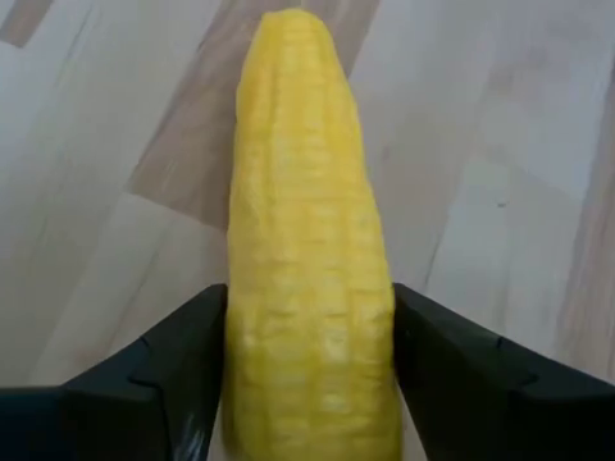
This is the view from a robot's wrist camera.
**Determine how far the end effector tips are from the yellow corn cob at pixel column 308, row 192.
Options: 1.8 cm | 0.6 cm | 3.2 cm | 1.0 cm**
3.2 cm

